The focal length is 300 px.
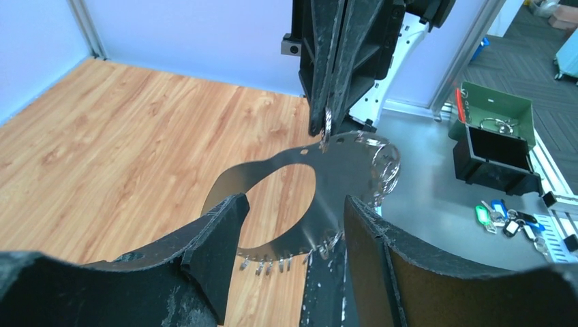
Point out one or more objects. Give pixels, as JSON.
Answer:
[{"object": "keyring", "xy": [341, 170]}]

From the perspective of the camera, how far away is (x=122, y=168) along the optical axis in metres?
0.597

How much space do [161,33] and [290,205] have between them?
24.62 inches

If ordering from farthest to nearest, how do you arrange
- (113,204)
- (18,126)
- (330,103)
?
(18,126)
(113,204)
(330,103)

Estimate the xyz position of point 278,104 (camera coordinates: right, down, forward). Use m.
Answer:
(-0.043, -0.166, 0.790)

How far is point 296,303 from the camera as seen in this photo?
46.4 cm

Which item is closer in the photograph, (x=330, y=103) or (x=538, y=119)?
(x=330, y=103)

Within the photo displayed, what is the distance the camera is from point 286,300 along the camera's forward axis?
1.528ft

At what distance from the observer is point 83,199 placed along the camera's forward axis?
0.542 metres

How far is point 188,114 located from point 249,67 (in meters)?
0.245

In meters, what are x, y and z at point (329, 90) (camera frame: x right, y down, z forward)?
(0.018, -0.038, 0.148)

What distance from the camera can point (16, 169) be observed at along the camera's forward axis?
0.570 meters

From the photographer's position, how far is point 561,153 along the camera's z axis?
2118 mm

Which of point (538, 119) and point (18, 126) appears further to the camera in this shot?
point (538, 119)

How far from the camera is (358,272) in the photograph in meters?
0.114

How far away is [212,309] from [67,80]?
3.015 feet

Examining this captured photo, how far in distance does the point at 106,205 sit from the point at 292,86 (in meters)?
0.575

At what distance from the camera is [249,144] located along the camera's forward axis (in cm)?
68.1
